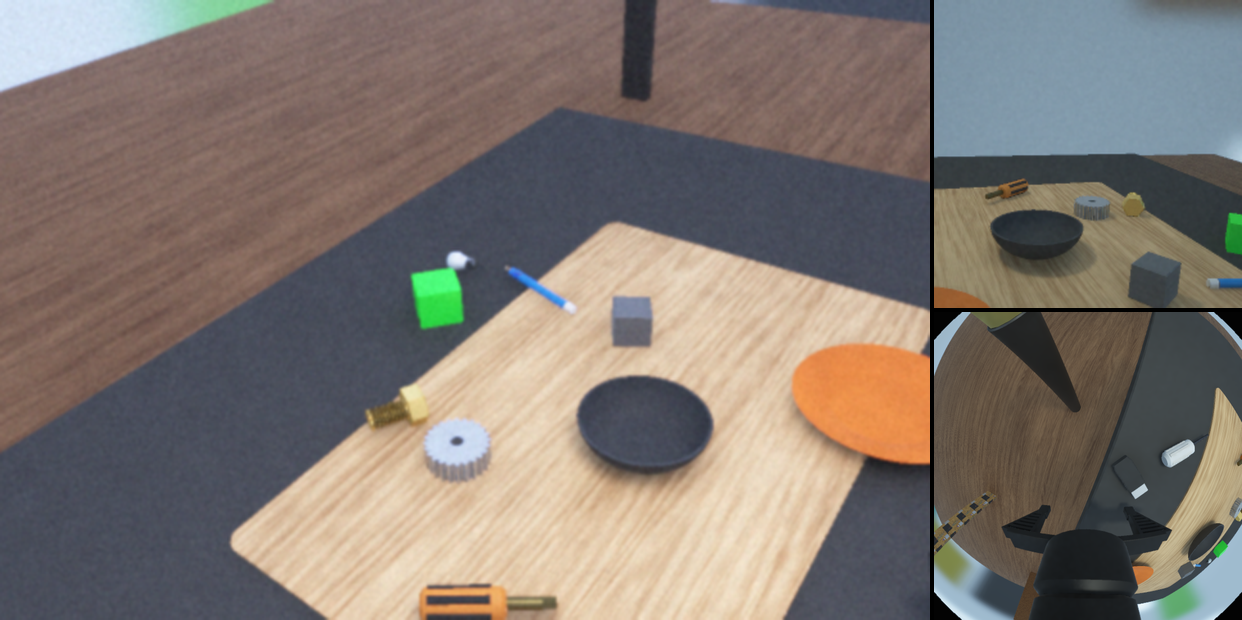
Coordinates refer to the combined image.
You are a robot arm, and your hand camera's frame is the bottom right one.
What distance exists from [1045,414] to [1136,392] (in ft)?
3.295

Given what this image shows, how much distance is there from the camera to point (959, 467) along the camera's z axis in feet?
3.650

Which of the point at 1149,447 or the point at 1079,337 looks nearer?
the point at 1149,447

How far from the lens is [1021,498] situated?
1.173 metres

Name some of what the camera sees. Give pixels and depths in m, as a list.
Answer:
- plug [1129, 476]: 0.122 m
- bowl [1202, 537]: 0.135 m
- cube [1183, 567]: 0.193 m
- screwdriver [1179, 451]: 0.107 m

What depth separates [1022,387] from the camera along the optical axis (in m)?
0.876

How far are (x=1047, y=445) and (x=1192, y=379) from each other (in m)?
1.050

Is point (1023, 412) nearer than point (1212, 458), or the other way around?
point (1212, 458)

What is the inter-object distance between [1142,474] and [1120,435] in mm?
51

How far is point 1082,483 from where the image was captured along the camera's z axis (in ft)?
3.625

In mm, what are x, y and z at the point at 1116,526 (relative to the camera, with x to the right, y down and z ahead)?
(39, 83, 154)

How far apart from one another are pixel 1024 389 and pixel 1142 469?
1217 mm

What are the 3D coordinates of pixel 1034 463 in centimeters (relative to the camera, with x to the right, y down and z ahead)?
(-49.4, -2.3, 106.6)

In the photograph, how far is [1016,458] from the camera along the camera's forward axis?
1.057 m

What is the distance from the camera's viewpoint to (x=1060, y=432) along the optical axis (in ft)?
3.246

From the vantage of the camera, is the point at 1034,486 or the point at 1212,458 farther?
the point at 1034,486

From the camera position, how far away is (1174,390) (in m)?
0.105

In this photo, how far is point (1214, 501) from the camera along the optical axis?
0.467 ft
